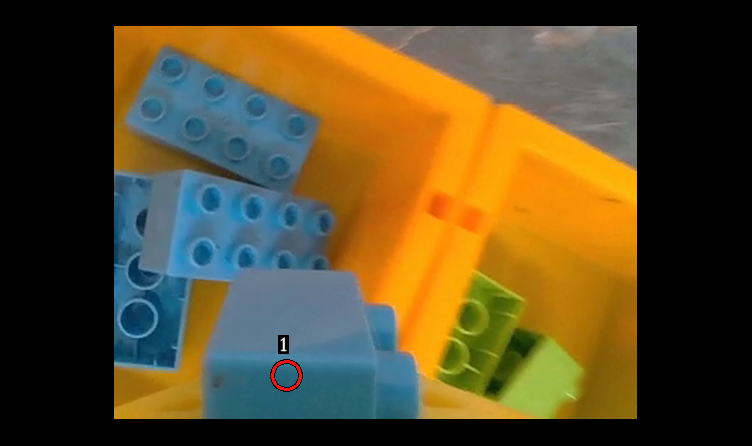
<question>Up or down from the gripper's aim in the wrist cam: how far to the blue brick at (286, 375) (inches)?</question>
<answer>Up by 1.2 in.</answer>
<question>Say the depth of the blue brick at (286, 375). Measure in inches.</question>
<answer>Roughly 2.3 in.</answer>
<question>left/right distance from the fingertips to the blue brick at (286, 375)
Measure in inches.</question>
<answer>Left by 0.1 in.</answer>
